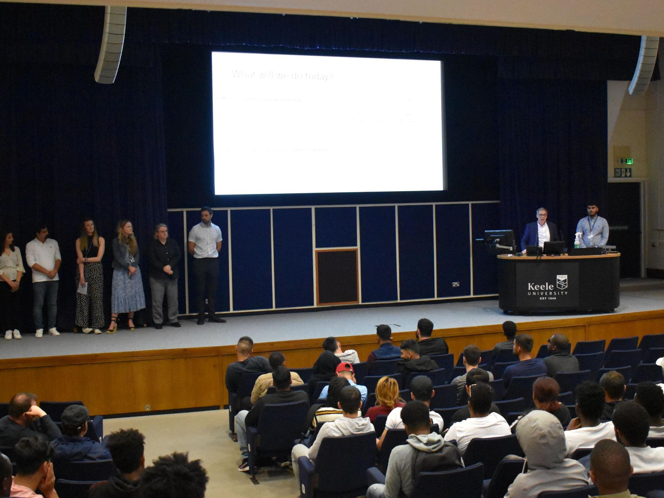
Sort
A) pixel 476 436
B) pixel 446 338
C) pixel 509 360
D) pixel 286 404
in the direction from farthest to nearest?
1. pixel 446 338
2. pixel 509 360
3. pixel 286 404
4. pixel 476 436

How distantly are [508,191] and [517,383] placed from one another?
6.65m

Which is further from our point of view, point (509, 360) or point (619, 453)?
point (509, 360)

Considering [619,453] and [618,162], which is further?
[618,162]

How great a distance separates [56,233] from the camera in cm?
947

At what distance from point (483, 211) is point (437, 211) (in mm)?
811

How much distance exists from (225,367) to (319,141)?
13.0 feet

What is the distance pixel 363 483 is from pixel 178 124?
6.95 meters

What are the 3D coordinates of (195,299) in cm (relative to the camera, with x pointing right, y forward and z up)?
(-189, 1037, -70)

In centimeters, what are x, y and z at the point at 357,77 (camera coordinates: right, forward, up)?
(37, 1080, 248)

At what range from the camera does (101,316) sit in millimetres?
9192

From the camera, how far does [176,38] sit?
9.53 metres

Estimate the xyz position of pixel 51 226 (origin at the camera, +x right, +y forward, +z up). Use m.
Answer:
(-3.55, 9.51, 0.29)

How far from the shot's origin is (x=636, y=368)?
6.18 m

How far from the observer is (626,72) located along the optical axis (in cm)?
1196

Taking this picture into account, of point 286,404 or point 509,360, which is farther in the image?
point 509,360

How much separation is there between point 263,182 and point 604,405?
720 cm

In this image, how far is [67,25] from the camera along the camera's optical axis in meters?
9.04

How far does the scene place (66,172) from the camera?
31.3 ft

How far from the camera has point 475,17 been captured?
6108 millimetres

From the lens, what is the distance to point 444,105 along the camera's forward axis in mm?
11444

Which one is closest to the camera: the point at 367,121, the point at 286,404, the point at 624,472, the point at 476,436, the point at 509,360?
the point at 624,472

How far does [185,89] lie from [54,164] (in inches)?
80.1
